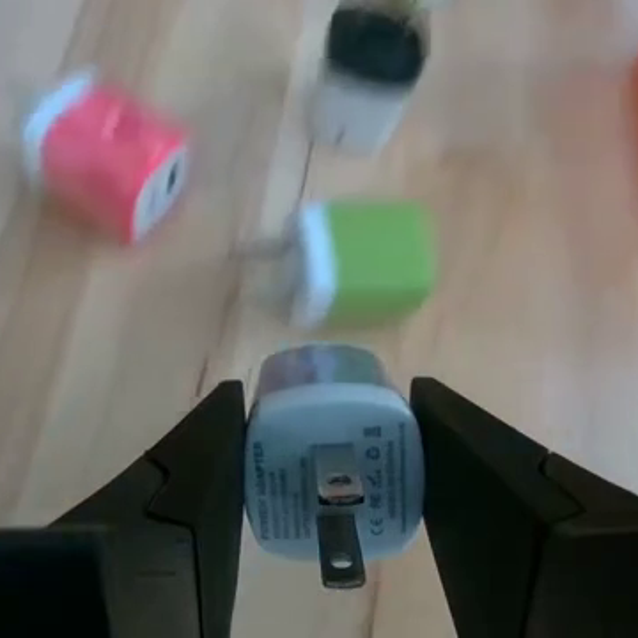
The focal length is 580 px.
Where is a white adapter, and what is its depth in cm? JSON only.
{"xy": [334, 443], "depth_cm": 9.7}
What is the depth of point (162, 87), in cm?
19.5
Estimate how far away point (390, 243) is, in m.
0.159
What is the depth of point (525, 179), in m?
0.205
